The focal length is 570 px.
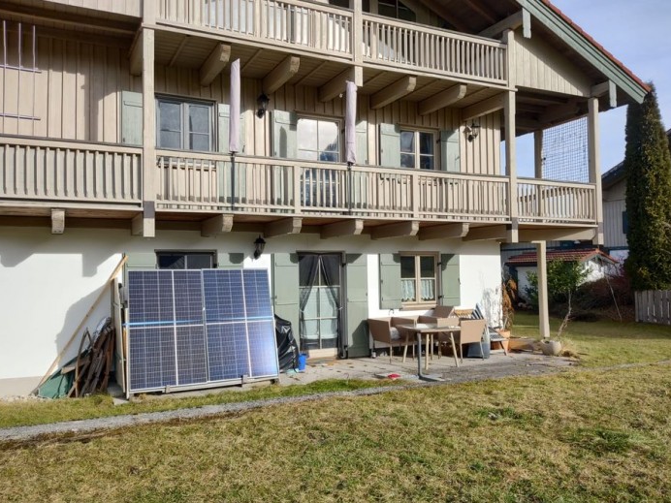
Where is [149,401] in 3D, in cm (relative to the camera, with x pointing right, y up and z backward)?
(-258, -209, -780)

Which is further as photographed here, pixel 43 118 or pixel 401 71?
pixel 401 71

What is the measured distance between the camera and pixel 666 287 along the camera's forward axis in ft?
62.2

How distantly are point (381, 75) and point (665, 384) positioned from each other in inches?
288

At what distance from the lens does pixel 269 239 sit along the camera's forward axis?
35.9 feet

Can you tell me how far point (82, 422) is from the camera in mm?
6805

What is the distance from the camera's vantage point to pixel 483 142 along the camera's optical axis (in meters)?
13.7

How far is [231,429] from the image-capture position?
6.37m

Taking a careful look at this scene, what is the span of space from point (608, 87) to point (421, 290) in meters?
6.36

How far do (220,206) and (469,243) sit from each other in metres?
6.53

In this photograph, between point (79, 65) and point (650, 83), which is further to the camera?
point (650, 83)

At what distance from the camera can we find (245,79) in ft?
35.9

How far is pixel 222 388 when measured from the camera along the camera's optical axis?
8618mm

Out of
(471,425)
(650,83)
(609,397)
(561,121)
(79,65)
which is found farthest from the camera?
(650,83)

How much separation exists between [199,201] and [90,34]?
339cm

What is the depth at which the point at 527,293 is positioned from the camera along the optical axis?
80.2ft

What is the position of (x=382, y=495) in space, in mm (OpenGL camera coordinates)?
(380, -1978, -4584)

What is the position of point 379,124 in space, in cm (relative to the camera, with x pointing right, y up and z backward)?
(96, 276, -1231)

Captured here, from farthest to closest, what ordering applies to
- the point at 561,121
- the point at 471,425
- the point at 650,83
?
the point at 650,83 > the point at 561,121 > the point at 471,425

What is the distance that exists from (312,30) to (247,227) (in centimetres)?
380

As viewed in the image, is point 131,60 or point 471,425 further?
point 131,60

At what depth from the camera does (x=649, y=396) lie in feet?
25.9

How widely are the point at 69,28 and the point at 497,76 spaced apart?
8.39 meters
